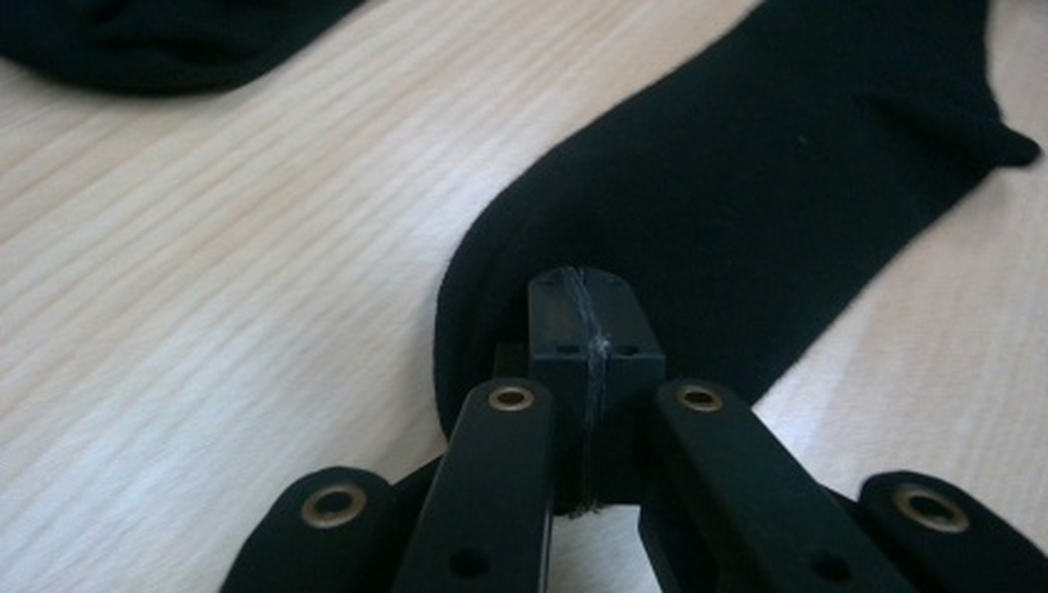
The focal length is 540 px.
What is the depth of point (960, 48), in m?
0.17
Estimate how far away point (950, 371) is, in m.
0.12
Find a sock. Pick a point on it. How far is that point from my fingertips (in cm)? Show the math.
Where the fingertips would meet: at (570, 332), depth ≈ 11.4 cm
Sock: at (745, 191), depth ≈ 12.4 cm
Forward = object depth - fingertip depth = 12.4 - 11.4 = 1.0 cm
Right of the fingertips ≈ 4.2 cm
Down from the fingertips ≈ -3.2 cm
Distance = sqrt(forward^2 + right^2 + down^2) = sqrt(1.0^2 + 4.2^2 + (-3.2)^2) = 5.4 cm
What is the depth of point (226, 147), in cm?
12.7
